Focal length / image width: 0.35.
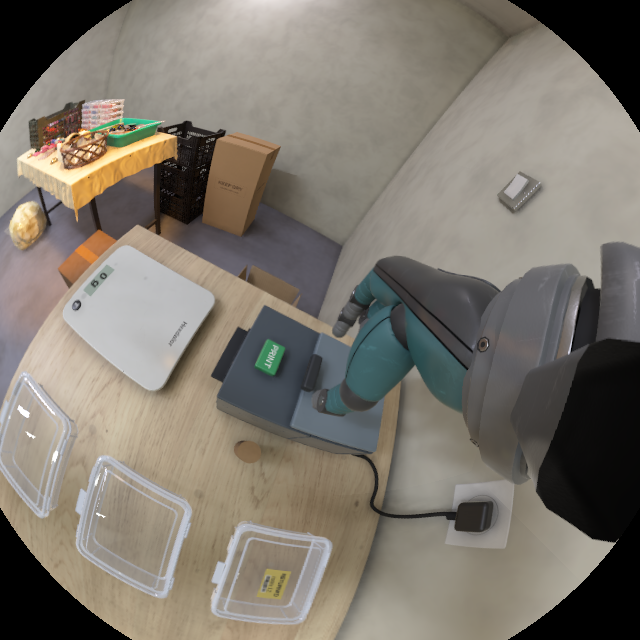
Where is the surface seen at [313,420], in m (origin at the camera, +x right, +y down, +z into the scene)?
(-0.006, 0.098, 0.203)

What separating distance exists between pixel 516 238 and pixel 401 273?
357mm

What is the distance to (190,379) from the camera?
25.1 centimetres

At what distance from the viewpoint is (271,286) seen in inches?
42.99

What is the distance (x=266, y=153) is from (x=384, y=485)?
153.9cm

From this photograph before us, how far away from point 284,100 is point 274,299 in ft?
6.048

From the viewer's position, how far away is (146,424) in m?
0.194

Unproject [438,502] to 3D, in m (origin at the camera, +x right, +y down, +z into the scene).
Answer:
(0.153, 0.235, 0.191)

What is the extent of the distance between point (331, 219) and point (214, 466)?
2040 mm

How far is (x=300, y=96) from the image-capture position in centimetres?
108.5

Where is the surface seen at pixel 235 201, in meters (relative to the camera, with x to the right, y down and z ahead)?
(-0.587, -0.824, 1.328)

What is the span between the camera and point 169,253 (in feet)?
1.054

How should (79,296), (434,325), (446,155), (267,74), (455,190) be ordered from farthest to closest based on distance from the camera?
(267,74)
(446,155)
(455,190)
(79,296)
(434,325)

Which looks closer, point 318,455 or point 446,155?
point 318,455

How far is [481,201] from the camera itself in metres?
0.378

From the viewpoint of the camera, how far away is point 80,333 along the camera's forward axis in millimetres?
177

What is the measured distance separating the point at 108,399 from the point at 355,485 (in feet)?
1.192

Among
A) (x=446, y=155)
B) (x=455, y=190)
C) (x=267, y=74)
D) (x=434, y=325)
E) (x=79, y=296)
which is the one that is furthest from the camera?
(x=267, y=74)

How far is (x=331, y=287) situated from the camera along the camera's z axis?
5.241 ft

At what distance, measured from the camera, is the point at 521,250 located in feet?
0.796

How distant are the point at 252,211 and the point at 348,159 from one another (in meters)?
0.867

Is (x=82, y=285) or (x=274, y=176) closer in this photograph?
(x=82, y=285)
